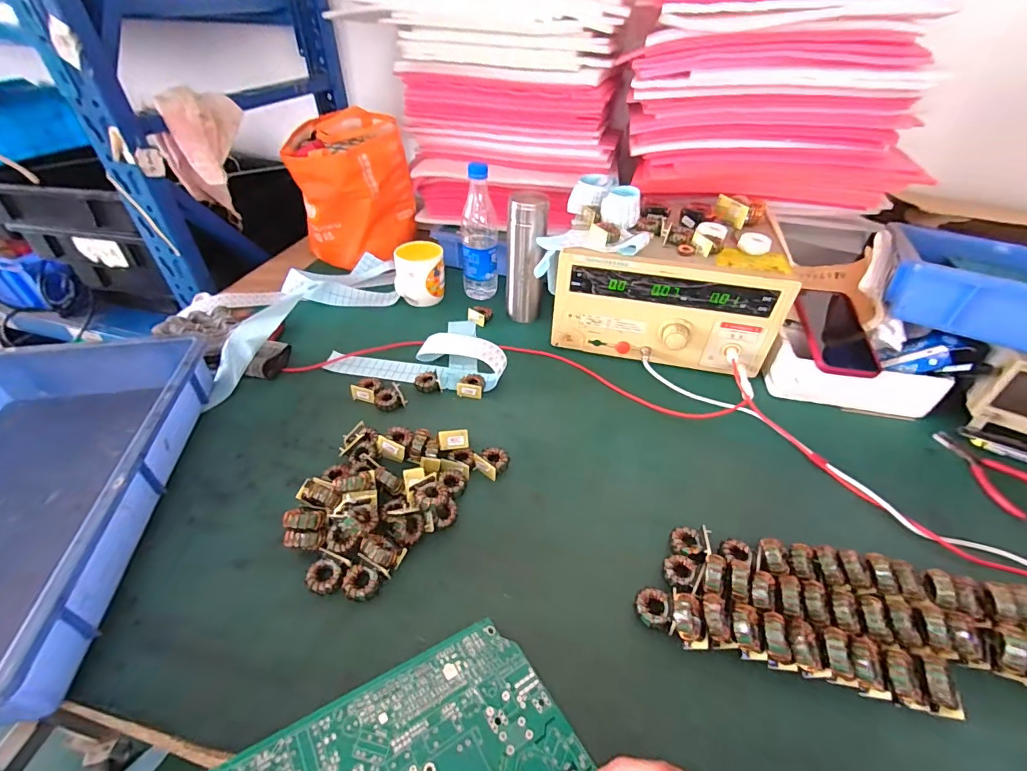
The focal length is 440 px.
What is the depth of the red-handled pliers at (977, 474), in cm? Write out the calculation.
Edge pixels: (932, 436), (1026, 484)
True span across the line of sight ≈ 13.4 cm
Span in the image = √((1026 - 932)² + (484 - 436)²) = 106 px
Distance from the camera = focal length × true span / span in the image = 440 × 13.4 / 106 = 55.6 cm
